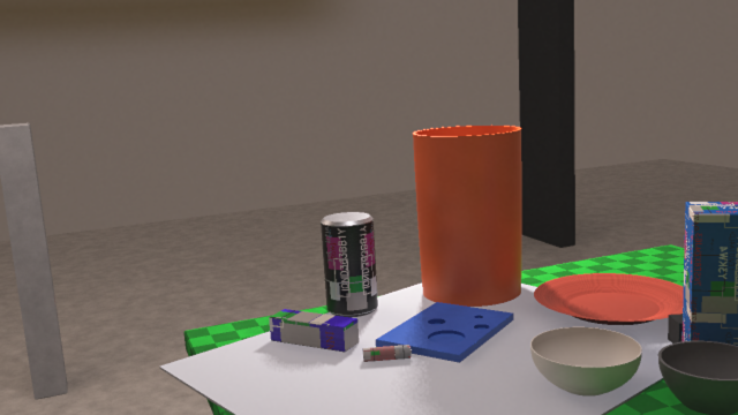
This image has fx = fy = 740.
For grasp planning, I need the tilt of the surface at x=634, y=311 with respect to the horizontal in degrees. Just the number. 0
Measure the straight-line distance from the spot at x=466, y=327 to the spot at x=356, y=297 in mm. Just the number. 149
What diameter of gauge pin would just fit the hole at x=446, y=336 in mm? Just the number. 41
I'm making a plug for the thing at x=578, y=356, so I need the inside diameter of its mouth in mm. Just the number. 97
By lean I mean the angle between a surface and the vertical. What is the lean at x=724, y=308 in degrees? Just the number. 0
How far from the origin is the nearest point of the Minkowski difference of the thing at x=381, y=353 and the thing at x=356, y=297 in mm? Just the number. 132
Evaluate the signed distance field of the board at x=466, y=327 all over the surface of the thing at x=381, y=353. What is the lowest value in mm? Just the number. 5
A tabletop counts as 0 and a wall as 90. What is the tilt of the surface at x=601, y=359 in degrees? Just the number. 46
